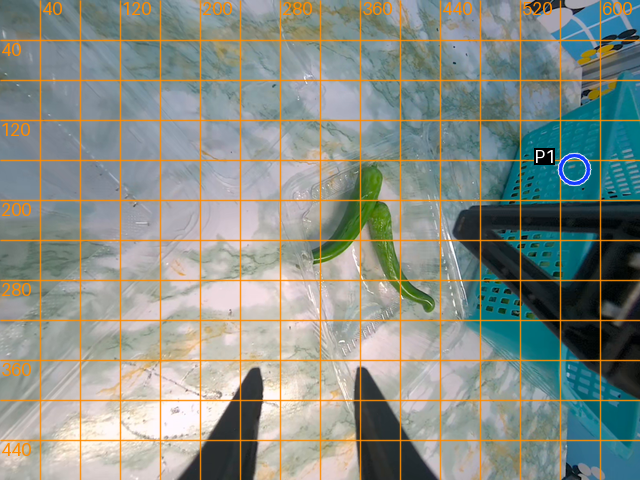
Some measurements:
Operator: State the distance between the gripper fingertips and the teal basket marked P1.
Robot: Roughly 0.367 metres.
